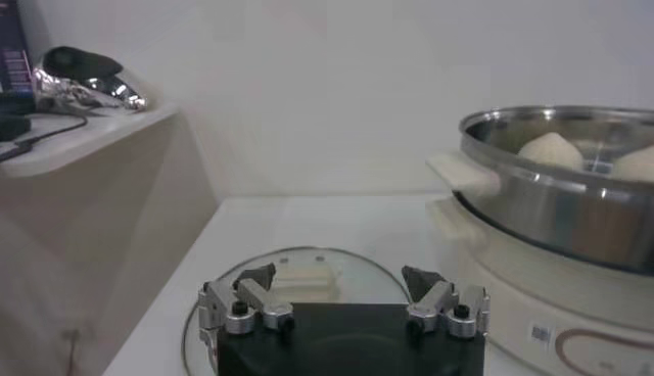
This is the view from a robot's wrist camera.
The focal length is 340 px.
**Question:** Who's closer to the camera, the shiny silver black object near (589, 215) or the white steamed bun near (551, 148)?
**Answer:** The shiny silver black object.

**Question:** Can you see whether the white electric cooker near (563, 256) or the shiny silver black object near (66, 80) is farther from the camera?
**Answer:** The shiny silver black object.

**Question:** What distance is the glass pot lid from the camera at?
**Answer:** 39.9 cm.

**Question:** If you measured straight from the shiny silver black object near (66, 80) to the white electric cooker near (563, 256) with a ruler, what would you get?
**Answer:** 76.3 cm.

